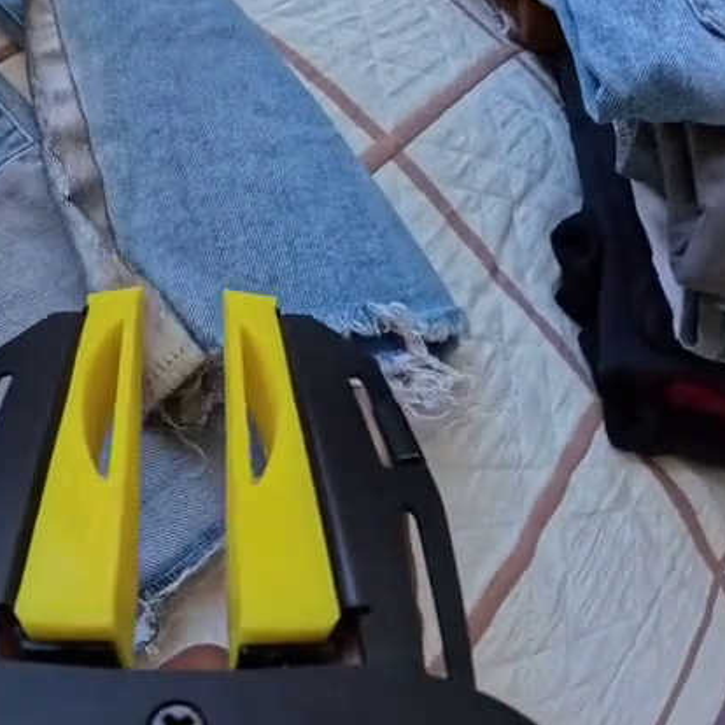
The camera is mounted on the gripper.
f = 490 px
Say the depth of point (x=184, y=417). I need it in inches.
roughly 6.5 in

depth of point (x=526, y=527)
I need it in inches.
roughly 9.0 in

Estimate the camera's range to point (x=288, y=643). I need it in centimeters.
roughly 6.2 cm

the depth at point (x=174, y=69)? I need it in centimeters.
roughly 20.0 cm

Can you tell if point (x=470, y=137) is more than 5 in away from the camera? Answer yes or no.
yes

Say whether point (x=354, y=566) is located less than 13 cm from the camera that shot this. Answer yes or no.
yes

